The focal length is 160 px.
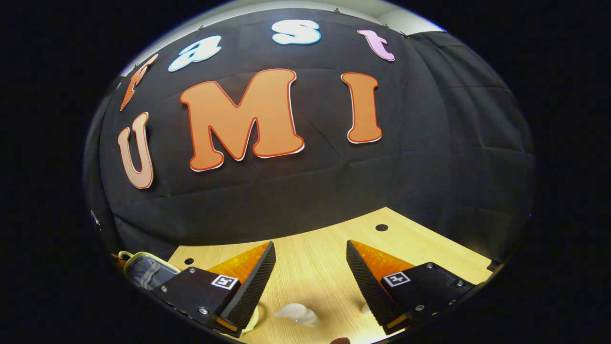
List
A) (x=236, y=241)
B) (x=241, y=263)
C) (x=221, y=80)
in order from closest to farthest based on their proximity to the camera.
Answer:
(x=241, y=263), (x=221, y=80), (x=236, y=241)

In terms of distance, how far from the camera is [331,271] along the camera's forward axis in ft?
1.220

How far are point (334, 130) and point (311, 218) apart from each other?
14.26 inches

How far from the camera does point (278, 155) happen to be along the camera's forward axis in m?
0.431

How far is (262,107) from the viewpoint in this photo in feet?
1.214

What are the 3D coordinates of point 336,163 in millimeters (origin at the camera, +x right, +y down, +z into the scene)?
(101, -49, 498)

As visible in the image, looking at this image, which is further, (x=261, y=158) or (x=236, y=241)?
(x=236, y=241)

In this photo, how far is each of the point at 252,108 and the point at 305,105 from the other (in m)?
0.153

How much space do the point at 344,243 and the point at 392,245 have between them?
6.86 inches

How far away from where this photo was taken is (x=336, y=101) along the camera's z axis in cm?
42.6

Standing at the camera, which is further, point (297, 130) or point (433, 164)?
point (433, 164)

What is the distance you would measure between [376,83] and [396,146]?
0.309 meters

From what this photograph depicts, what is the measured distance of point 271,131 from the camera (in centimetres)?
40.2

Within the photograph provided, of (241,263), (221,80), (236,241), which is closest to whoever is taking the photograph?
(241,263)

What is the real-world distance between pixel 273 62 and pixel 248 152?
330 mm

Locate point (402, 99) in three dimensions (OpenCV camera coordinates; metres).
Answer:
(0.427, -0.387, 0.496)

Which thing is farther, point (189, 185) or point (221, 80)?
point (189, 185)

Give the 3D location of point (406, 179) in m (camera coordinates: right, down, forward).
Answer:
(0.494, 0.020, 0.640)

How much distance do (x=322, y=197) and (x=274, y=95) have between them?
405 mm

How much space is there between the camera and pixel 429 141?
1.698 feet

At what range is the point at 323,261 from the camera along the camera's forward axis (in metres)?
0.423

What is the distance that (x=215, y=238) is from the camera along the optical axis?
486 millimetres

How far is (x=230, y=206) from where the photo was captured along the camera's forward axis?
0.452m
